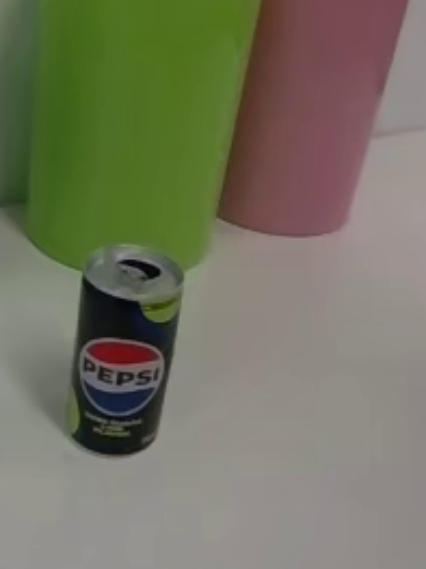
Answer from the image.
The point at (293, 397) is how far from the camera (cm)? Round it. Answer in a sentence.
The z-distance from the camera to the point at (293, 397) is 54 cm.

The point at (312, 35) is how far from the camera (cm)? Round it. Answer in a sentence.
The z-distance from the camera to the point at (312, 35) is 65 cm.

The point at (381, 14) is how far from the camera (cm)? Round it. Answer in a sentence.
The z-distance from the camera to the point at (381, 14) is 65 cm.

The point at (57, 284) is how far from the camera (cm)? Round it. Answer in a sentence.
The z-distance from the camera to the point at (57, 284) is 61 cm.

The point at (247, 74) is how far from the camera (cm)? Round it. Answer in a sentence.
The z-distance from the camera to the point at (247, 74) is 67 cm.

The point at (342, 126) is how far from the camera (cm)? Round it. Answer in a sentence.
The z-distance from the camera to the point at (342, 126) is 70 cm.

